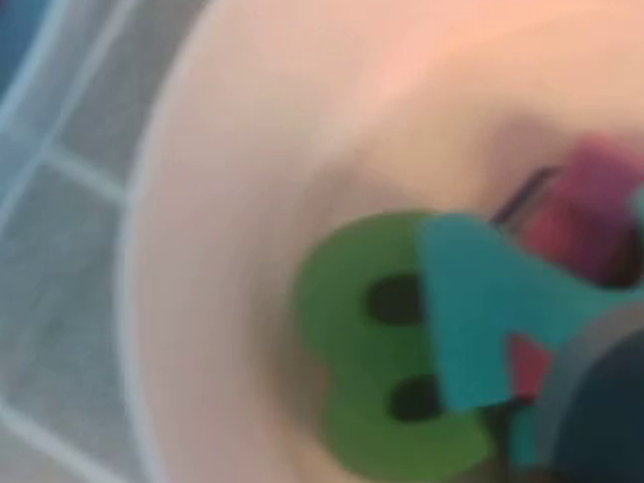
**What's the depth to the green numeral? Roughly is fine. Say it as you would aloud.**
one hundred seventy-one millimetres

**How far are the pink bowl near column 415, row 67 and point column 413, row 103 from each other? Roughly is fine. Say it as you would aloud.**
five millimetres

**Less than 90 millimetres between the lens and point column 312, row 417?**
nope

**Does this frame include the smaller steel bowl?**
nope

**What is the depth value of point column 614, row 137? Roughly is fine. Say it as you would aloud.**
one hundred eighty-five millimetres

